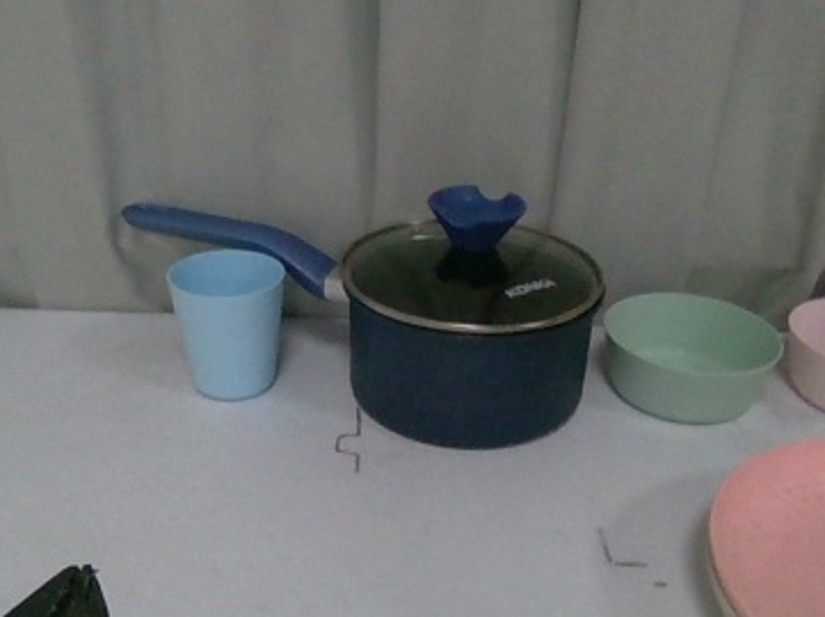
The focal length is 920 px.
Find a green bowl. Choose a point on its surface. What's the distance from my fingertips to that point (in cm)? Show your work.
Where the fingertips would meet: pixel (454, 575), depth ≈ 10.2 cm
Green bowl: pixel (686, 382), depth ≈ 58.3 cm
Forward = object depth - fingertip depth = 58.3 - 10.2 = 48.1 cm
Right of the fingertips ≈ 19.1 cm
Down from the fingertips ≈ -2.2 cm
Total distance = √(forward² + right² + down²) = √(48.1² + 19.1² + (-2.2)²) = 51.8 cm
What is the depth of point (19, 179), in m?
0.650
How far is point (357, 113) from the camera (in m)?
0.618
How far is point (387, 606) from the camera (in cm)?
45.7
